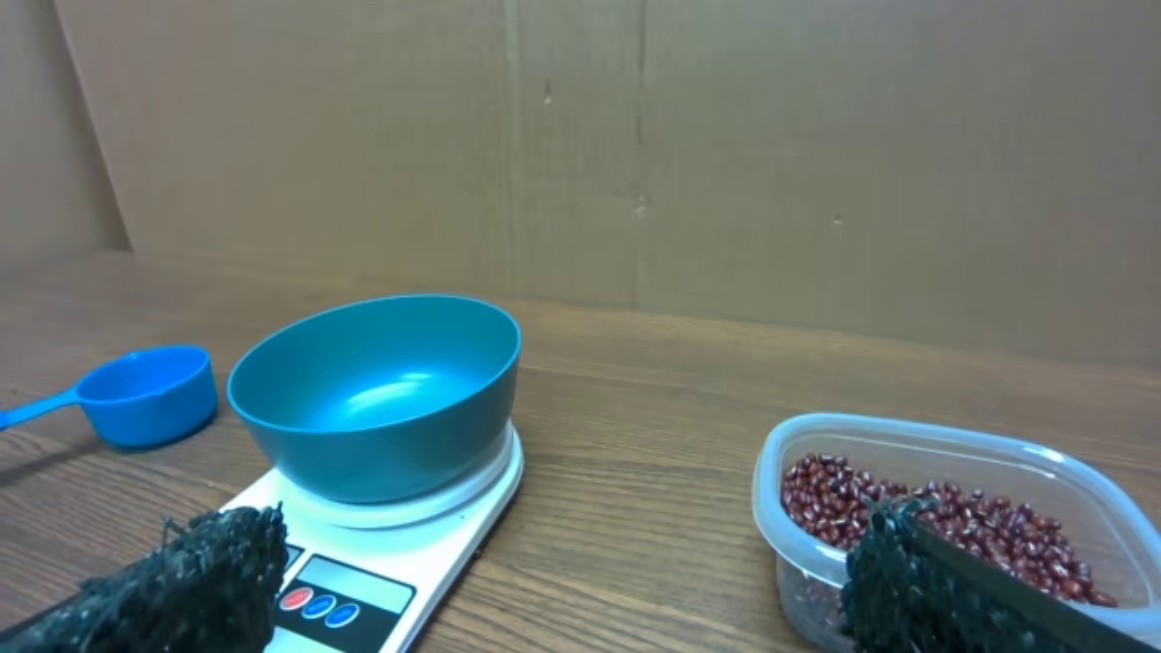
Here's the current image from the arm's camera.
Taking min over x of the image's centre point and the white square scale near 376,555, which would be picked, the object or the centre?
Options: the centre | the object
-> the object
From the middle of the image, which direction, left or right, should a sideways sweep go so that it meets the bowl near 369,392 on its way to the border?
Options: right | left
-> left
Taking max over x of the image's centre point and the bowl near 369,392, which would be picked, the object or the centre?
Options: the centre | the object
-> the centre
